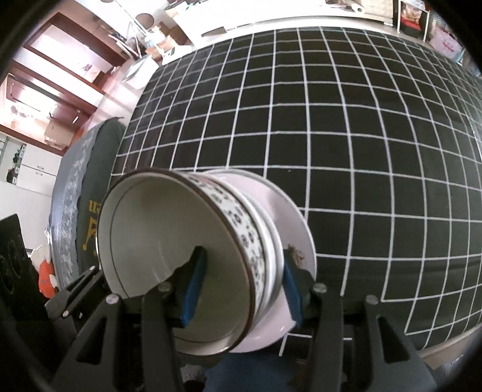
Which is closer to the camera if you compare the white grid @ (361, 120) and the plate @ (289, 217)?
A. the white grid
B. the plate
B.
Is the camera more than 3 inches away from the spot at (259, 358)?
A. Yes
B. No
A.
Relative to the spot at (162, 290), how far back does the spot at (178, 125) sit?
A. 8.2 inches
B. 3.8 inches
A.
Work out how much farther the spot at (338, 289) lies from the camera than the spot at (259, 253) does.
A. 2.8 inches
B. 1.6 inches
A.
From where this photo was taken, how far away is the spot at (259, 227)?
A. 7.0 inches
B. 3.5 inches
B.
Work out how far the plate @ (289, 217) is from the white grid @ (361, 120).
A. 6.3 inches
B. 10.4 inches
A.
